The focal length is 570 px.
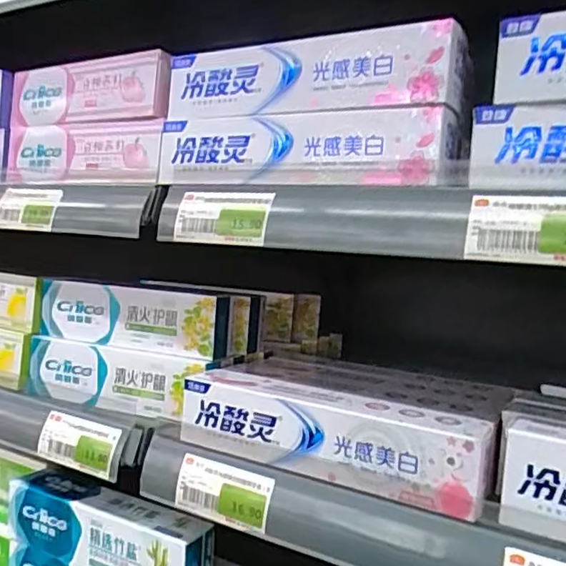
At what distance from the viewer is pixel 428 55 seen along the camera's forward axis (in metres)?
0.35

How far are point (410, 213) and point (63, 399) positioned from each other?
36.9 centimetres

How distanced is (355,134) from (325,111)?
0.096 ft

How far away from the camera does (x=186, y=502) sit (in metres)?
0.44

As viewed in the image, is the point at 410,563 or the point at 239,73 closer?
the point at 410,563

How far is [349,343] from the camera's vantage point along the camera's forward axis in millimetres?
793

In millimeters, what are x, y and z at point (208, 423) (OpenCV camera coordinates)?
(-58, 110, 444)

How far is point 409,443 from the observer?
36.7cm

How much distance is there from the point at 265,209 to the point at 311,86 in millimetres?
90

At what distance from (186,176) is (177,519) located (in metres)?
0.29

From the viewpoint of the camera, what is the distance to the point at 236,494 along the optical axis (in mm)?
419

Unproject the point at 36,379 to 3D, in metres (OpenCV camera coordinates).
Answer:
(-0.237, 0.093, 0.547)

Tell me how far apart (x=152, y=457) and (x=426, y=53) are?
35.9 centimetres

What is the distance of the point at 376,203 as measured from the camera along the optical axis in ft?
1.22

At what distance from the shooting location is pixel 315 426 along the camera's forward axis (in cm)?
40.1

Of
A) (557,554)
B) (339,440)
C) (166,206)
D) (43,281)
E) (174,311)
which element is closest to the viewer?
(557,554)

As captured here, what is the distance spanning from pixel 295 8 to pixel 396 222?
504 mm

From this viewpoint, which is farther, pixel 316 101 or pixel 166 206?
pixel 166 206

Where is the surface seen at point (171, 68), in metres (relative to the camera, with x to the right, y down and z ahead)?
(-0.090, -0.172, 0.458)

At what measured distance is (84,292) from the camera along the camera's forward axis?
53.9 cm

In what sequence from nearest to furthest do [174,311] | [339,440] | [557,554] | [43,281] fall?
[557,554], [339,440], [174,311], [43,281]

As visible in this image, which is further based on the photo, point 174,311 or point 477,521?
point 174,311

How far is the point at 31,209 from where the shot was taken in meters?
0.52
